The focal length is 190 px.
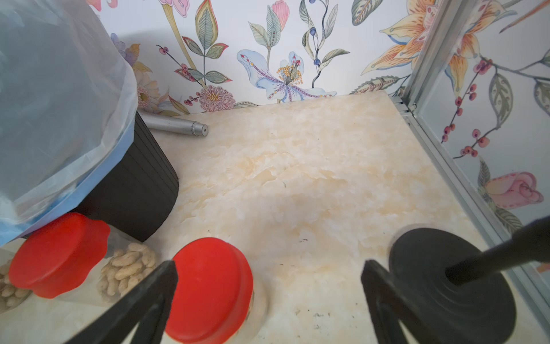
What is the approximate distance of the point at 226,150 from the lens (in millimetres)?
412

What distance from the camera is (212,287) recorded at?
0.456 feet

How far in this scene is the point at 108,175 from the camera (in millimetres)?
223

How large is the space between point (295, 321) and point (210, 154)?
308 millimetres

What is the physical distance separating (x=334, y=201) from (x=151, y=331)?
27.6cm

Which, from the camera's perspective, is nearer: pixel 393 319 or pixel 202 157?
pixel 393 319

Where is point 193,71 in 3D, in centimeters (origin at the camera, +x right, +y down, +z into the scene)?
(-16.8, -19.4, 43.0)

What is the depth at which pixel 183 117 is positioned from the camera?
1.664ft

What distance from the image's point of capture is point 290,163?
1.201 feet

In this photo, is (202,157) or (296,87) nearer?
(202,157)

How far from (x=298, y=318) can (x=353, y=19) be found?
18.12 inches

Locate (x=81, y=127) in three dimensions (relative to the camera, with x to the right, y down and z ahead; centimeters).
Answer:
(-16.4, -3.1, 16.8)

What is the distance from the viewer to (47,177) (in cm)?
16.2

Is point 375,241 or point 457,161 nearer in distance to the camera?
point 375,241

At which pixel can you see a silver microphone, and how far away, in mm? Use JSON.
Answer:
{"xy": [175, 125], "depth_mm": 447}

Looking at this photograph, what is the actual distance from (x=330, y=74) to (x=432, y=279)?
1.245 feet

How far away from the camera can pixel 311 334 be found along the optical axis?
0.711ft

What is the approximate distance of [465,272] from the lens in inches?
7.49
